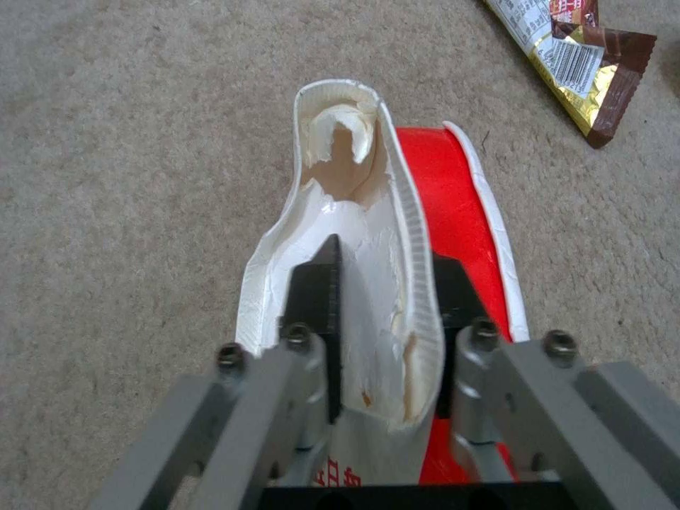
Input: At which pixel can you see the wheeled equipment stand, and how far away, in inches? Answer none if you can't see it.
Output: none
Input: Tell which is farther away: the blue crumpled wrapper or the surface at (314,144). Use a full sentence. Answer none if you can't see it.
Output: none
